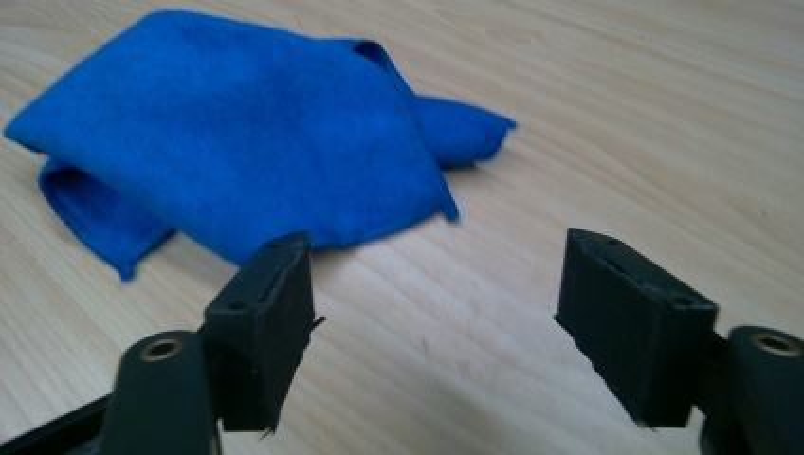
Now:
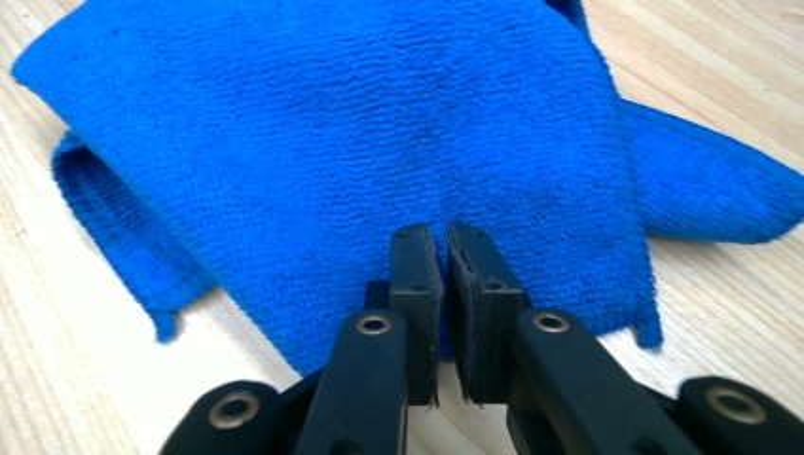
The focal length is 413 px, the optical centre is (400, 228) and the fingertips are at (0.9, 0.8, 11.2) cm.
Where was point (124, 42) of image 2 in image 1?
[90, 102]
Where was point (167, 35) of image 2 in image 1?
[118, 95]
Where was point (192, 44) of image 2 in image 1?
[135, 99]
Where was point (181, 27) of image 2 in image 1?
[126, 90]
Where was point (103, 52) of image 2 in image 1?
[76, 109]
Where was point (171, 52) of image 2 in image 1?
[122, 104]
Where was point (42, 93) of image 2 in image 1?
[33, 138]
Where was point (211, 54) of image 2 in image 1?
[149, 103]
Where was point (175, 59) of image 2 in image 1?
[125, 108]
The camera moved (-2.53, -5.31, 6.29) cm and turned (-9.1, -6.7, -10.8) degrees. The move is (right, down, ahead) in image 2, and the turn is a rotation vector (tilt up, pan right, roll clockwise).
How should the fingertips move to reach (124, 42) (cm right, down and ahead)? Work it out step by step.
Match in image 1: (90, 102)
Lens distortion: small
With the camera's turn undone = (90, 102) rotated by (9.1, 6.7, 10.8) degrees = (175, -14)
Disparity in y = -14 - 42 = -56 px
Pixels from centre = -14 - 228 = -242 px
Depth = (focal length · move down - pixels from centre · move ahead) / disparity = (413 · (-5.31) - (-242) · 6.29) / (-56) = (-2193.03 - (-1522.18)) / (-56) = -670.85 / (-56) = 12.0 cm
Right of the camera = (x - centre x) · depth / focal length = (124 - 400) · 12.0 / 413 = -8.0 cm
Down from the camera = (y - centre y) · depth / focal length = (42 - 228) · 12.0 / 413 = -5.4 cm
From the fingertips = (right, down, depth) - fingertips = (-8.0, -5.4, 12.0) - (0.9, 0.8, 11.2) = (-8.9, -6.2, 0.8) cm
Between the fingers? no
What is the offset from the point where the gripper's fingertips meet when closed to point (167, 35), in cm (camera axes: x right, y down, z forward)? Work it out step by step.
Match in image 1: (118, 95)
Lens distortion: small
With the camera's turn undone = (118, 95) rotated by (9.1, 6.7, 10.8) degrees = (201, -17)
Disparity in y = -17 - 35 = -52 px
Pixels from centre = -17 - 228 = -245 px
Depth = (focal length · move down - pixels from centre · move ahead) / disparity = (413 · (-5.31) - (-245) · 6.29) / (-52) = (-2193.03 - (-1541.05)) / (-52) = -651.98 / (-52) = 12.5 cm
Right of the camera = (x - centre x) · depth / focal length = (167 - 400) · 12.5 / 413 = -7.1 cm
Down from the camera = (y - centre y) · depth / focal length = (35 - 228) · 12.5 / 413 = -5.8 cm
From the fingertips = (right, down, depth) - fingertips = (-7.1, -5.8, 12.5) - (0.9, 0.8, 11.2) = (-8.0, -6.6, 1.3) cm
Between the fingers? no
